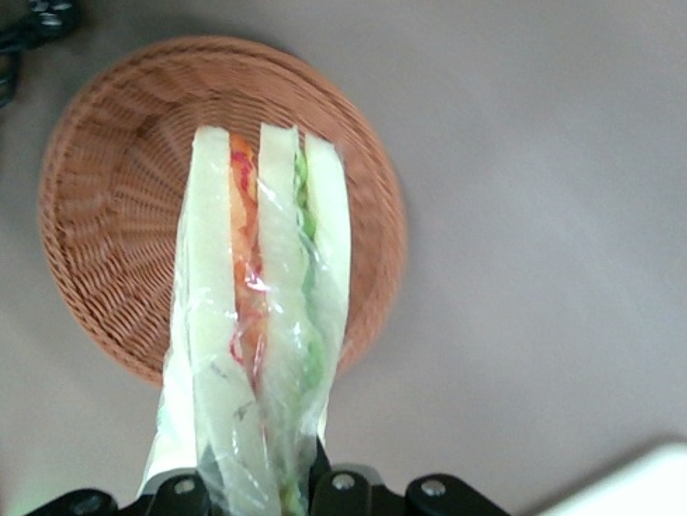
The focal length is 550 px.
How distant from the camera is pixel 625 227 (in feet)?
1.464

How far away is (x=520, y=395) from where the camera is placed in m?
0.495

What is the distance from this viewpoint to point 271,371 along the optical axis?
0.124m

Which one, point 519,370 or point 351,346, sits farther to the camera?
point 519,370

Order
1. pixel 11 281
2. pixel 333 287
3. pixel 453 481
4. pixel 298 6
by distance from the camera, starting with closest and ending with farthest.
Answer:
1. pixel 453 481
2. pixel 333 287
3. pixel 298 6
4. pixel 11 281

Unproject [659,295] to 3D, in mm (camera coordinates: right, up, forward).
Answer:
(266, -32, 459)

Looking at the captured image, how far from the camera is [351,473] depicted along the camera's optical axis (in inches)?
4.38

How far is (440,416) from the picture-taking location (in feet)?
1.667

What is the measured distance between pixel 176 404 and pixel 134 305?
0.378m

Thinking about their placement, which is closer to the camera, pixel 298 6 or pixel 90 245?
pixel 298 6

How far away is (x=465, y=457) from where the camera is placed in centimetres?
51.7

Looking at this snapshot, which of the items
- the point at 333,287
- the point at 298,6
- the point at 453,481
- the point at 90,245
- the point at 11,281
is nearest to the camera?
the point at 453,481

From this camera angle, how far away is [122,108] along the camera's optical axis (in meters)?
0.426

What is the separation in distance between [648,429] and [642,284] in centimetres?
13.8

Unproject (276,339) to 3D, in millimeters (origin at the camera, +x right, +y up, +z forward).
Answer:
(-16, -19, 127)

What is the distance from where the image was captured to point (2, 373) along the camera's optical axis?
21.38 inches

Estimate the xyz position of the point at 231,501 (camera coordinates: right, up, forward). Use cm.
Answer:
(-2.3, -5.1, 11.4)

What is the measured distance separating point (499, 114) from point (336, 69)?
13.5 centimetres

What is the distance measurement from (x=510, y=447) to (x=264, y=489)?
1.473ft

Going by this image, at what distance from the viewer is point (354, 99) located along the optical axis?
1.445 ft

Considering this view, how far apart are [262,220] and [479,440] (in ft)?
1.441

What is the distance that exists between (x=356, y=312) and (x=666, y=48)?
31.2 centimetres

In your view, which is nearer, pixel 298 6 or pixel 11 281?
pixel 298 6
